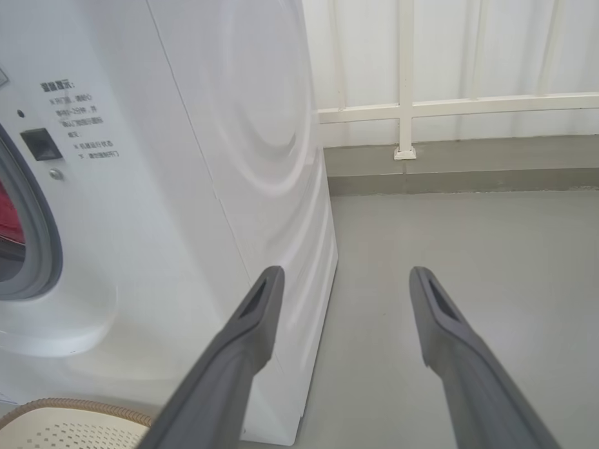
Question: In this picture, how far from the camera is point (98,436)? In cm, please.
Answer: 48.3cm.

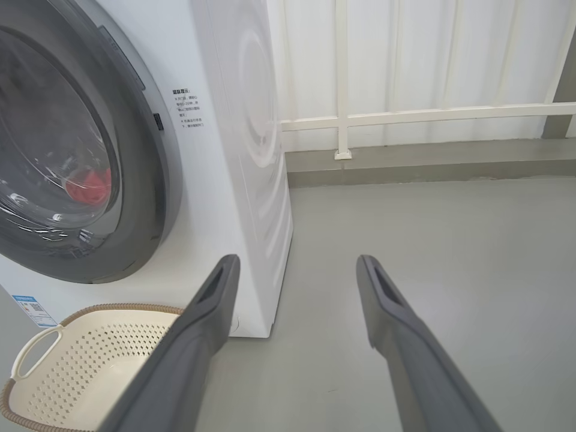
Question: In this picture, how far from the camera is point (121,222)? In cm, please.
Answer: 45.1cm.

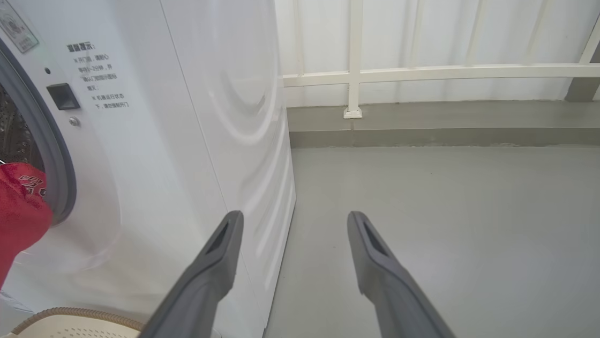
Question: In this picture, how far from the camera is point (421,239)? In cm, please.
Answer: 68.0cm.

